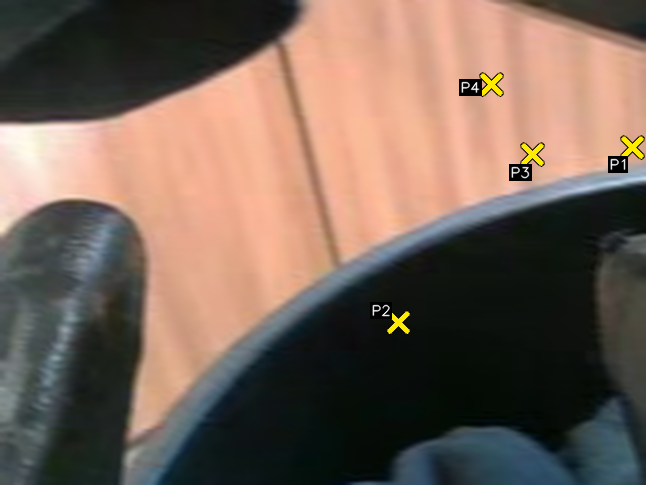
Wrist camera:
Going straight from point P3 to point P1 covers 5.0 inches.
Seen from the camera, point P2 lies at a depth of 11.1 inches.
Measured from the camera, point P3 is 34.1 inches away.
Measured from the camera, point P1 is 29.5 inches away.
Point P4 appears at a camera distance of 34.6 inches.
